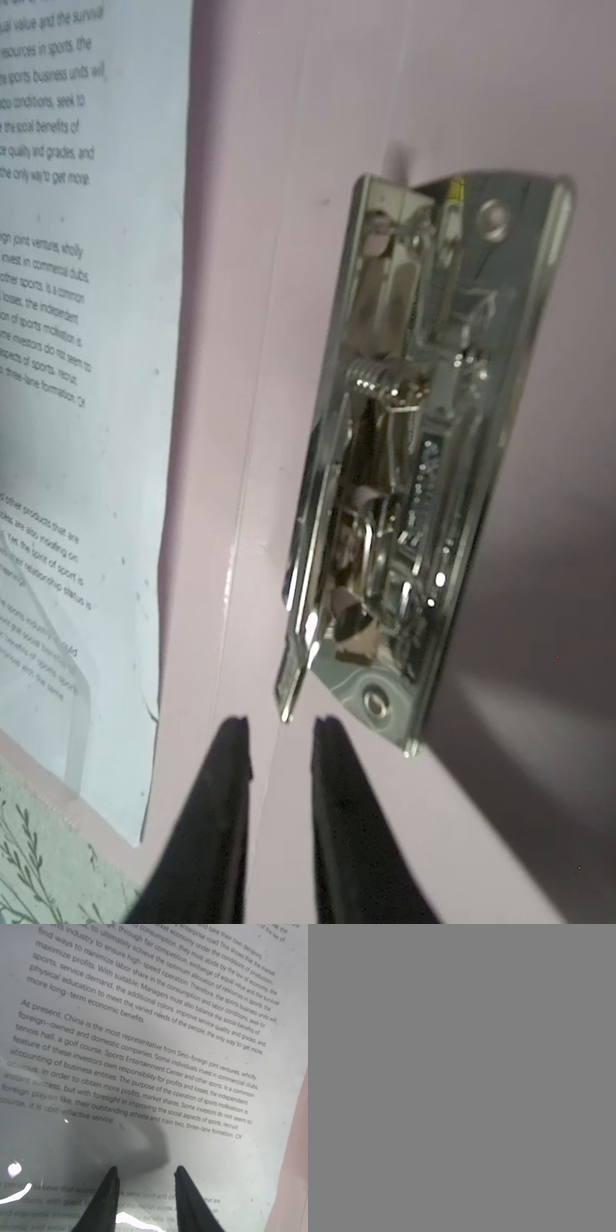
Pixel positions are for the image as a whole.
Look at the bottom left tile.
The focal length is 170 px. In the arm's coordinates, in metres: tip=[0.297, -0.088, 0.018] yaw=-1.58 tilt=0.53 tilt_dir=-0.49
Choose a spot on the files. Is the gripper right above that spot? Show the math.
Files: pixel (140, 1044)
Going straight down, the gripper lands at: (142, 1174)
Error right in the image ≈ -0.002 m
Error up in the image ≈ 0.069 m
Image right, in the arm's axes = (cos(yaw), sin(yaw)) = (cos(-1.58), sin(-1.58)) = (-0.009, -1.000)
Image up, in the arm's axes = (-sin(yaw), cos(yaw)) = (1.000, -0.009)
Move = error right × image right + error up × image up = -0.002 × (-0.009, -1.000) + 0.069 × (1.000, -0.009) = (0.069, 0.001) m
Goal = tip + move = (0.297, -0.088) + (0.069, 0.001) = (0.366, -0.087) m
Distance to move = √(0.069² + 0.001²) = 0.069 m
Lined up (within 0.02 m)? 0.069 ≥ 0.02, so no
